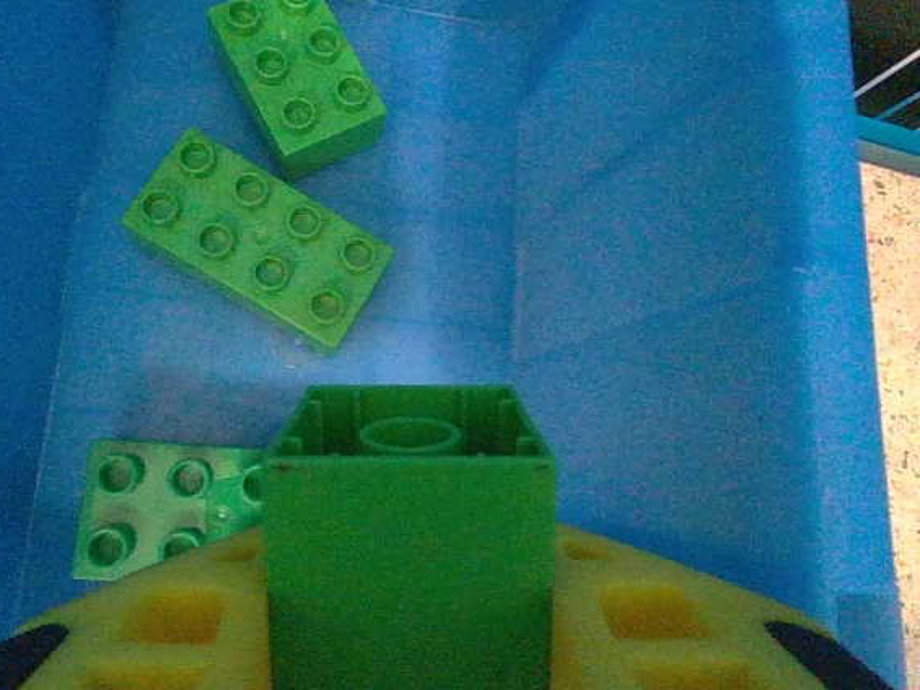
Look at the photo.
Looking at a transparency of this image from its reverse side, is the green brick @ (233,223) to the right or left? right
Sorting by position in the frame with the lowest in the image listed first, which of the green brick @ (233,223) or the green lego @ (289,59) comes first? the green brick
